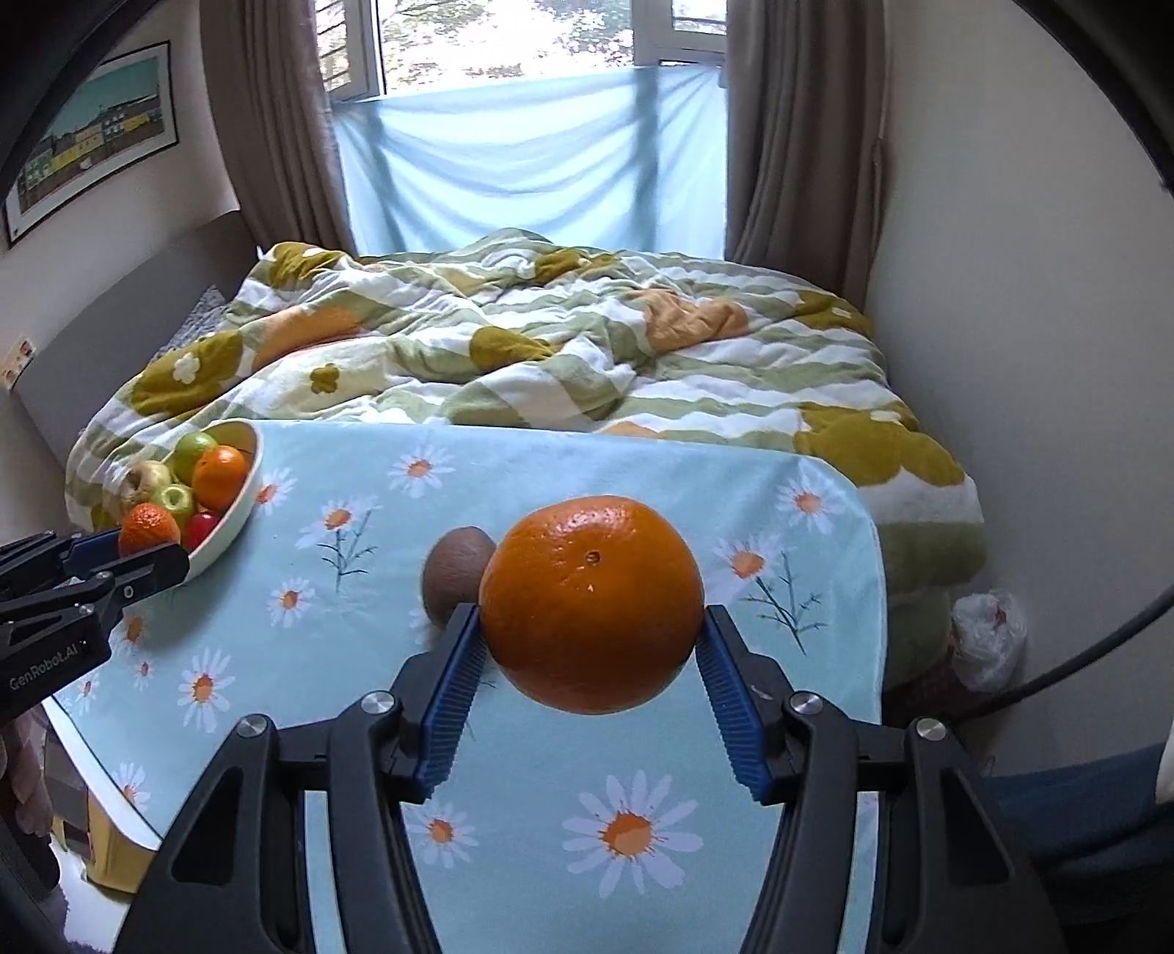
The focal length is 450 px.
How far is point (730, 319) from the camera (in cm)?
79.1
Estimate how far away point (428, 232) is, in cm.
133.9
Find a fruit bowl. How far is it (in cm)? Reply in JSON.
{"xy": [238, 435], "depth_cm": 34.6}
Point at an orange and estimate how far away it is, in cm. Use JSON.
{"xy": [593, 597], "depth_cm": 9.4}
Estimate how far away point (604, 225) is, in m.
1.278
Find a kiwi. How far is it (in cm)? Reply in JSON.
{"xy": [450, 581], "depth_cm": 22.7}
